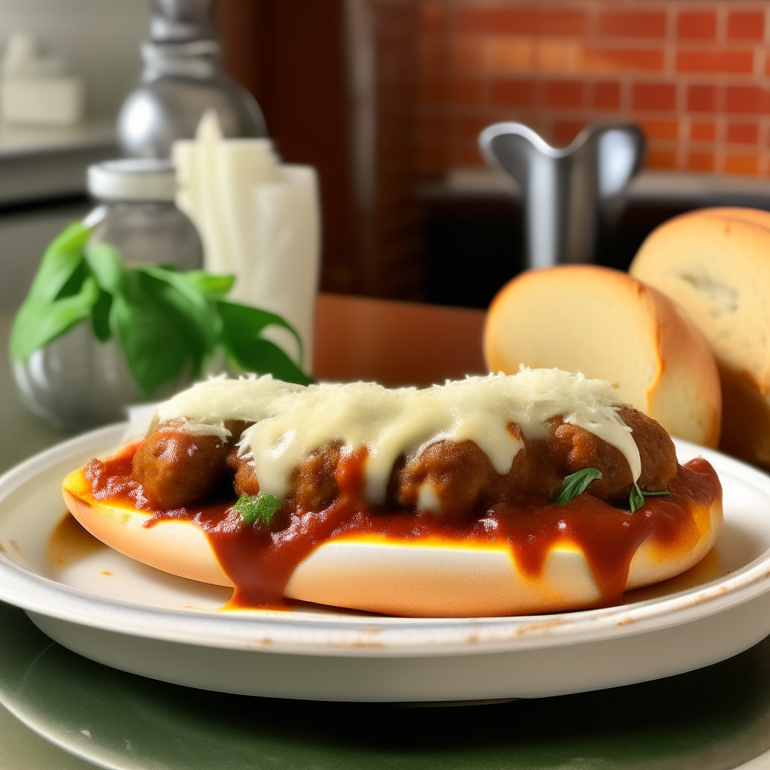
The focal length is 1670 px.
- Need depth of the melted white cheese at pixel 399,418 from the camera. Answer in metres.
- 0.533 metres
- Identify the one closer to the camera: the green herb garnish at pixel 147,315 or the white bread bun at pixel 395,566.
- the white bread bun
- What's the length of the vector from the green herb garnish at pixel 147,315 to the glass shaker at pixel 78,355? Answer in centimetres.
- 4.1 centimetres
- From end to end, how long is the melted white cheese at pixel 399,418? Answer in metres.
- 0.149 metres
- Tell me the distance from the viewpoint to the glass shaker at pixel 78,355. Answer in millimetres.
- 732 millimetres
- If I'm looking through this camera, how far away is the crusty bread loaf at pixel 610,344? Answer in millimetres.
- 671 millimetres
